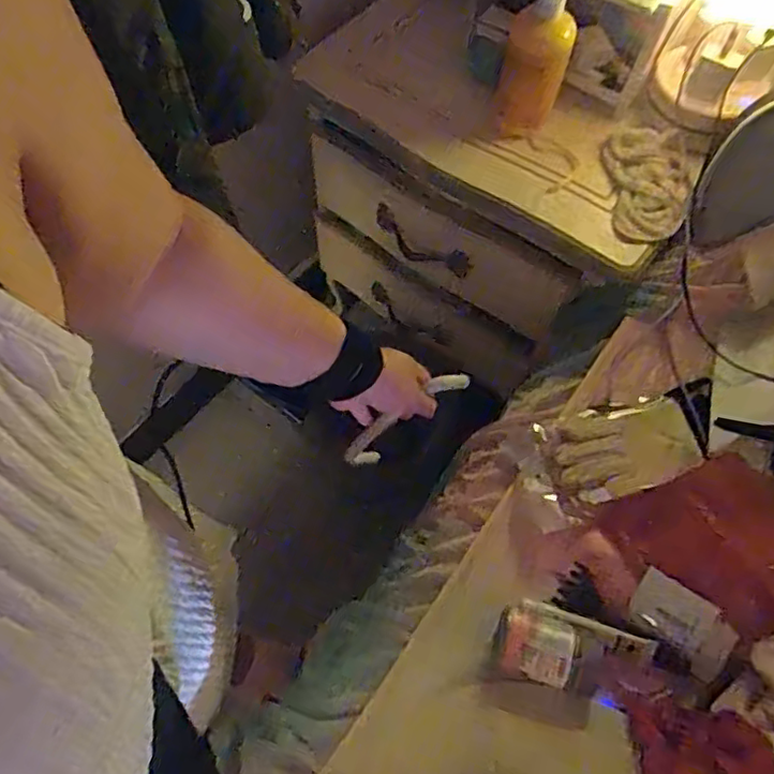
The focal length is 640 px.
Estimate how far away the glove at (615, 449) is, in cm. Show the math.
Opposite edges: (542, 466), (710, 421)
Actual size: about 17.8 cm
Apparent size = sqrt((710 - 542)^2 + (466 - 421)^2) = 174 px
Depth = focal length * actual size / apparent size = 640 * 17.8 / 174 = 65.5 cm
